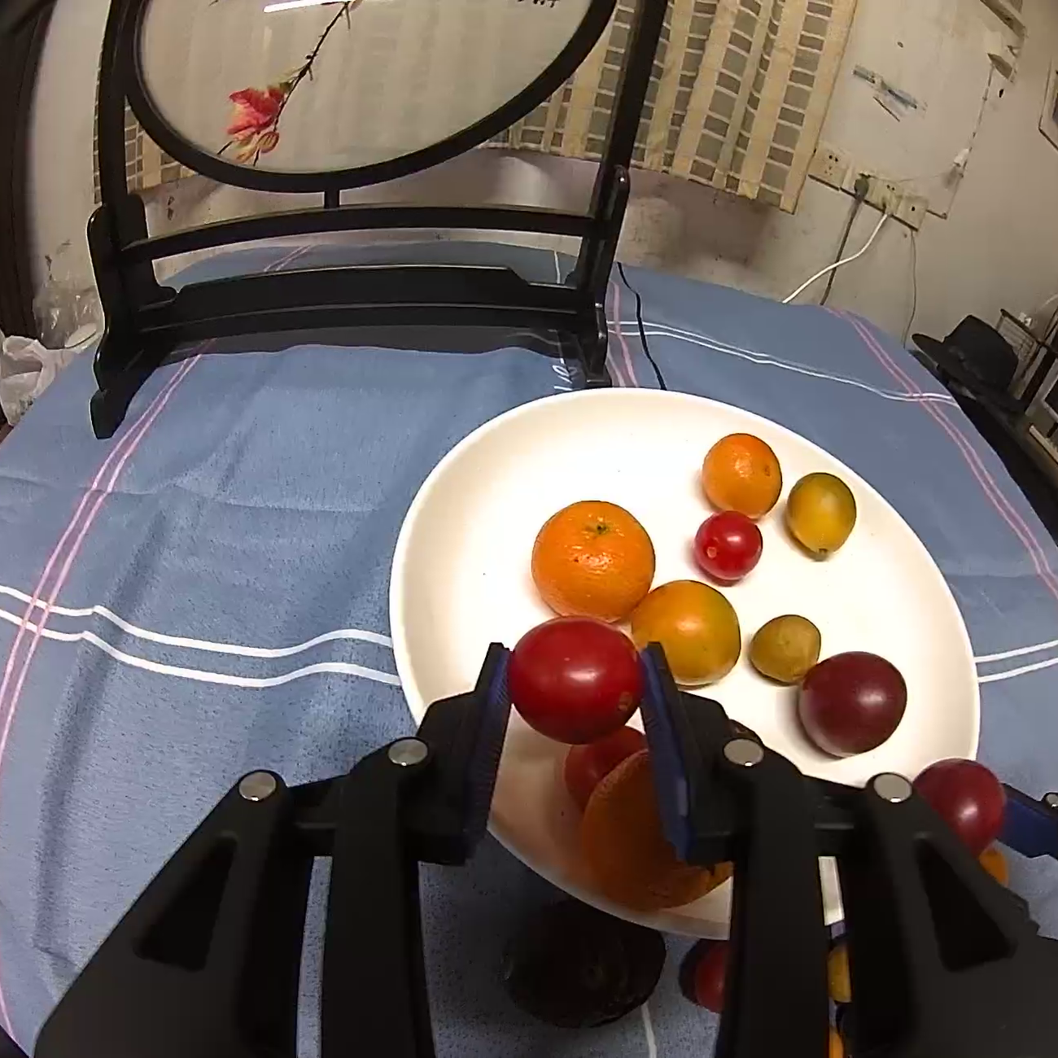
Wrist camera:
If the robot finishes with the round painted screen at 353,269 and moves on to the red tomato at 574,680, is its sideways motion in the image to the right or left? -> Right
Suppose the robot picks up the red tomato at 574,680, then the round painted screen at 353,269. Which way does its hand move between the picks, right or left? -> Left
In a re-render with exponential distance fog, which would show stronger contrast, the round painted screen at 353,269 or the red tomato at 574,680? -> The red tomato
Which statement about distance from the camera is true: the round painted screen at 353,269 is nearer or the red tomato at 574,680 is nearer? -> The red tomato is nearer
